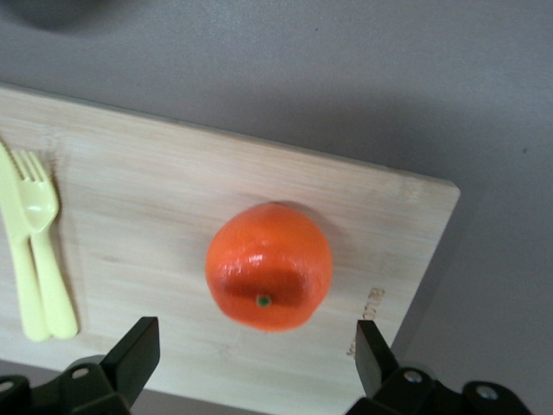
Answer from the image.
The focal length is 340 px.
<question>If you want to line up with the yellow plastic fork, is it a left or a right move?</question>
<answer>Left</answer>
<question>Give me the range from the camera to the yellow plastic fork.</question>
<answer>0.235 metres</answer>
